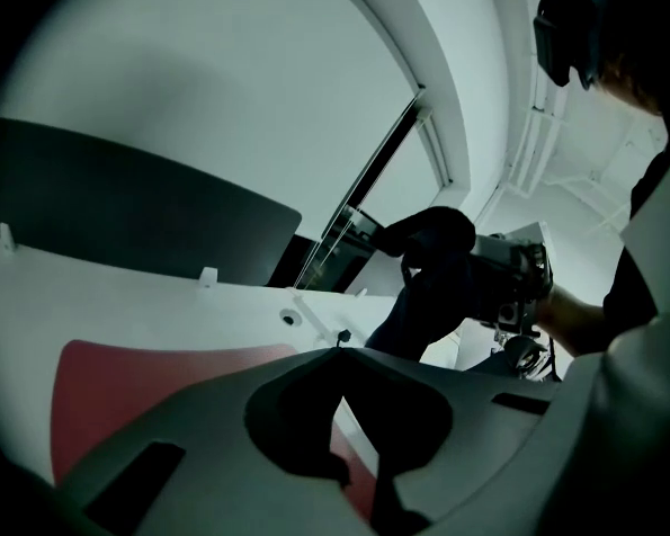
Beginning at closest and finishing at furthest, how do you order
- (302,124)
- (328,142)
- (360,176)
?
(302,124)
(328,142)
(360,176)

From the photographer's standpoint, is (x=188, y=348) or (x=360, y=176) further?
(x=360, y=176)

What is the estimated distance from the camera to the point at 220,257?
32.9 cm

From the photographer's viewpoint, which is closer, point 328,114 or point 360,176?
point 328,114

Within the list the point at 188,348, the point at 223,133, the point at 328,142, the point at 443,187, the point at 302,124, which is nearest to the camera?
the point at 188,348

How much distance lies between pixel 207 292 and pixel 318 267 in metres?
0.60

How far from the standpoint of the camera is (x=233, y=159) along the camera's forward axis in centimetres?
35.2

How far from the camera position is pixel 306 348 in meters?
0.38

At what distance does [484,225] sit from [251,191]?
2.28m

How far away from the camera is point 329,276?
42.27 inches

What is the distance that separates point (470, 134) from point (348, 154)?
2.301 feet

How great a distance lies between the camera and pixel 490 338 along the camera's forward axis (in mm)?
1109

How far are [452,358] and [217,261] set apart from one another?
1138mm

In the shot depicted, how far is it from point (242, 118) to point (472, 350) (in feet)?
6.61

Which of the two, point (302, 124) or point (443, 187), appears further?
point (443, 187)

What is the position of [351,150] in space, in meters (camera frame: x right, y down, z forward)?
(0.057, -0.413, 0.523)

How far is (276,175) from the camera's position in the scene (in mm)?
444

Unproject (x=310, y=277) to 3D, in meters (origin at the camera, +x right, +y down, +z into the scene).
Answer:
(-0.131, 0.051, 0.890)

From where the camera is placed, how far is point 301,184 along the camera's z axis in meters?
0.51

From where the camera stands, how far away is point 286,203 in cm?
51.9

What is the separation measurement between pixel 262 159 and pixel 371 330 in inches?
25.87

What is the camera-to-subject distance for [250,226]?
1.077 feet

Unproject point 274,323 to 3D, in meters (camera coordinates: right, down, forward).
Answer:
(-0.146, 0.134, 0.385)
